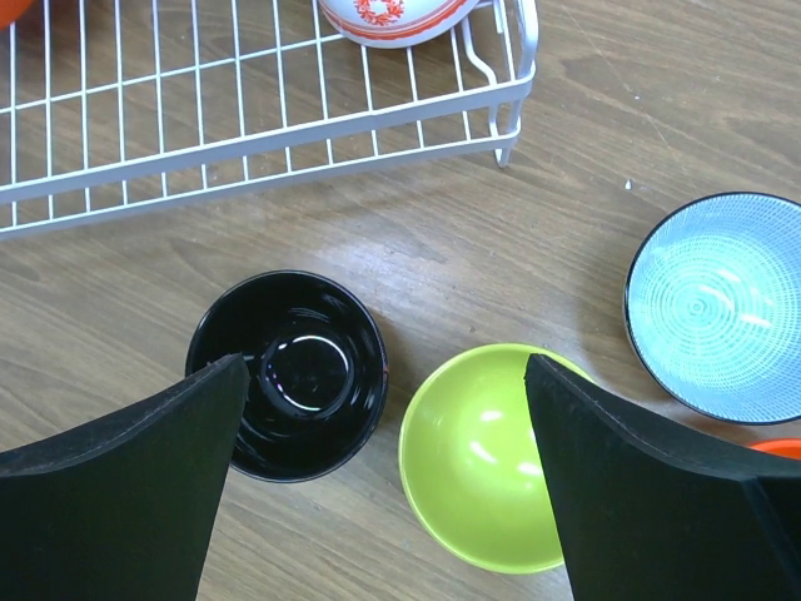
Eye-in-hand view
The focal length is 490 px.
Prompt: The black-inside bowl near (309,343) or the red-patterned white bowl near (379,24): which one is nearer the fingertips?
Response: black-inside bowl

